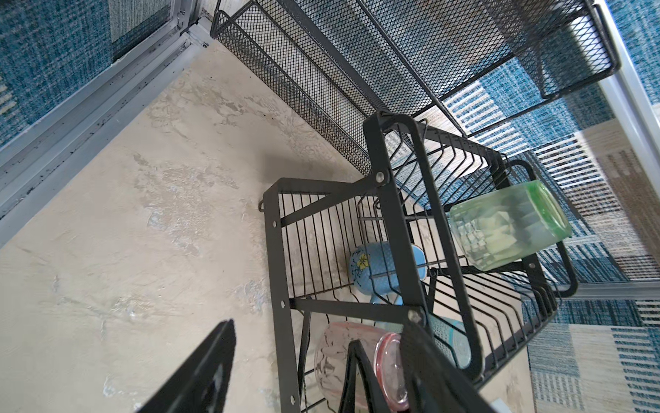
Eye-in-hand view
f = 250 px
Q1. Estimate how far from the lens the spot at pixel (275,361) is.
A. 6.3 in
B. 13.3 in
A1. B

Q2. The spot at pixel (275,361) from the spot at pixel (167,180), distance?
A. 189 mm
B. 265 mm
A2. B

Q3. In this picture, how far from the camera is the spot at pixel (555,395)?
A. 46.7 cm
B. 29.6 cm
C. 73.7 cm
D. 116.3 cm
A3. C

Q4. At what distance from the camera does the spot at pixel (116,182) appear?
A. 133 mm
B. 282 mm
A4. B

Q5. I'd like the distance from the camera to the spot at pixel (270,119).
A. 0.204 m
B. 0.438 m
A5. B

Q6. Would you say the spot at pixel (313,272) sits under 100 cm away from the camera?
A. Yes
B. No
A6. A

